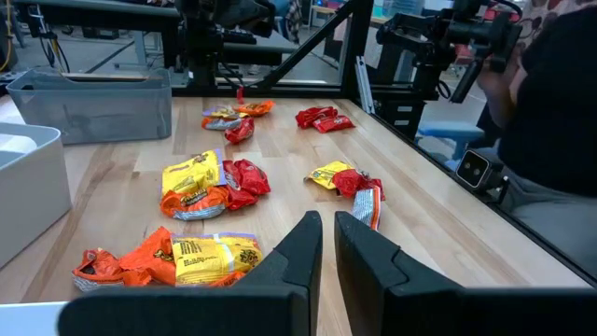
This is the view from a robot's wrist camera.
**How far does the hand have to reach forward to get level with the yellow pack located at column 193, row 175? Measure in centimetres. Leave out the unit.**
23.0

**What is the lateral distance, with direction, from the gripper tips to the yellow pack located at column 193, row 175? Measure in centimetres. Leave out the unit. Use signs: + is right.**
-13.6

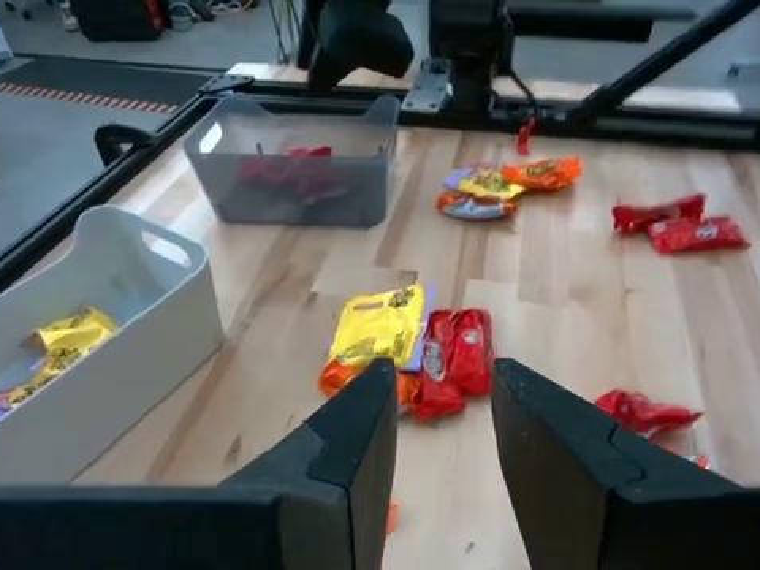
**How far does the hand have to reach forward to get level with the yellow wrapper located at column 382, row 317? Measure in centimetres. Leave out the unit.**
26.5

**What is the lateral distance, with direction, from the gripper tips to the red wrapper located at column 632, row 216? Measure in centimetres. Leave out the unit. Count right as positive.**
+21.1

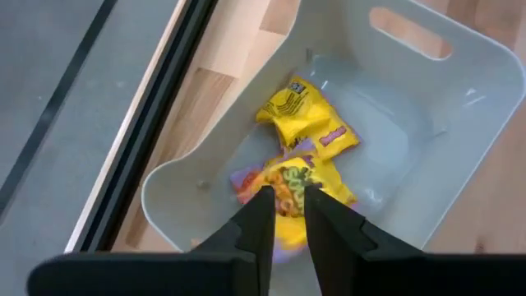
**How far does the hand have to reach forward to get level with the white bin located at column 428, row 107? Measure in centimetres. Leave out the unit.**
11.3

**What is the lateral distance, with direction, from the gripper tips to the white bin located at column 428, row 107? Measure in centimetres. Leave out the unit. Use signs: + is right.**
+11.9

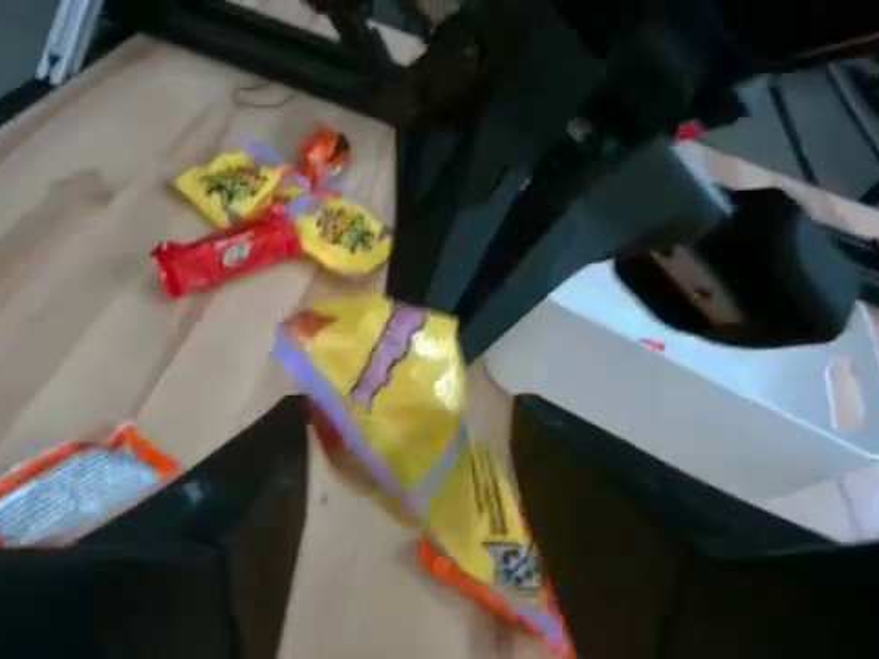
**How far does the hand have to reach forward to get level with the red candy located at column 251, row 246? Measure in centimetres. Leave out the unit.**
25.1

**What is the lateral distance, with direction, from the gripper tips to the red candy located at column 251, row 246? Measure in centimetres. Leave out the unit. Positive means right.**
-8.0

